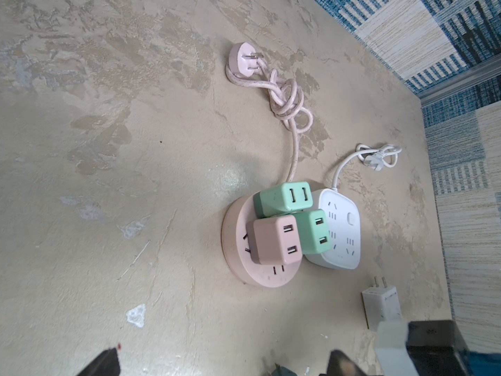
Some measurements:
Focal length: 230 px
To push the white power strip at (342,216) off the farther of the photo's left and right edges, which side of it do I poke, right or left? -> right
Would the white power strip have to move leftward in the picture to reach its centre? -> yes
